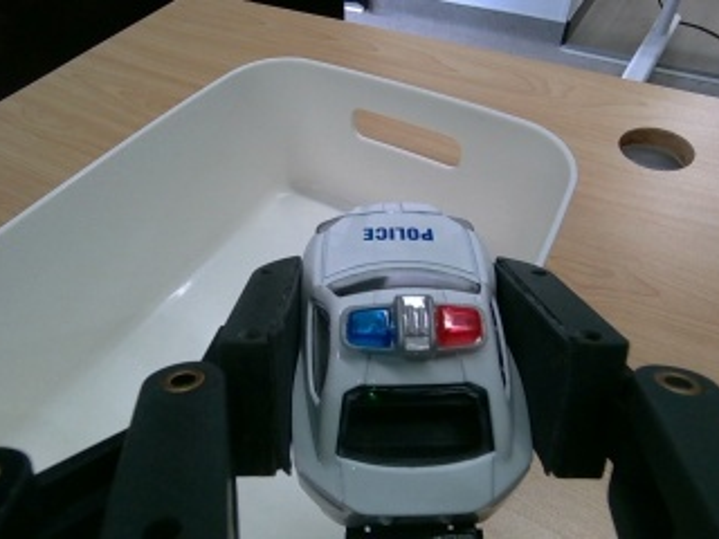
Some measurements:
Q1. What's the camera depth reading for the toy police car seen at (405,360)?
A) 0.082m B) 0.039m C) 0.056m D) 0.027m
A1. A

Q2. How far is the toy police car seen at (405,360) away from the spot at (144,351)?
A) 0.052m B) 0.233m C) 0.110m D) 0.024m
A2. B

Q3. For the log: distance between the spot at (50,432) and the spot at (490,445)?
A) 0.144m B) 0.253m C) 0.082m D) 0.047m
A3. B

Q4. Please verify whether the lens is less than 0.2m from the spot at (144,351).
A) No B) Yes
A4. A

